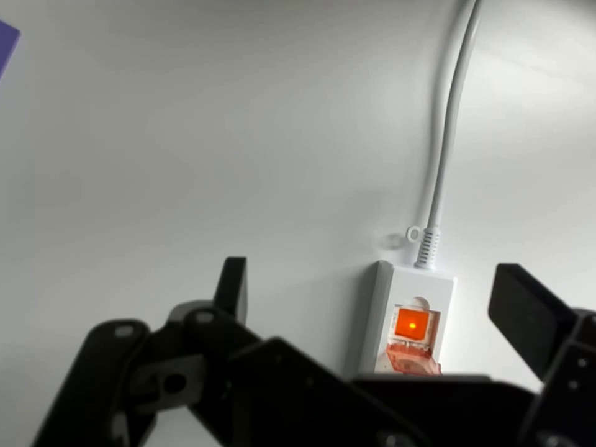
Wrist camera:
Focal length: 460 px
Q: Camera-to-spot at (463, 116) range? Reply in plain English.
A: Approximately 0.356 meters.
Q: which one closer to camera, the spot at (243, 94) or the spot at (240, 315)? Reply in plain English.
A: the spot at (240, 315)
Q: Does the spot at (395, 31) fall at a range of less than 0.8 meters from the camera? Answer yes or no.
A: yes
Q: What's the camera's distance to the spot at (316, 300)? Reply in plain English.
A: I'd say 0.360 meters.
Q: what depth is the spot at (85, 292) at
Reply in plain English.
A: It's 0.355 meters away.
Q: For this image, determine the depth of the spot at (343, 249). Reply in plain English.
A: Looks like 0.359 meters.
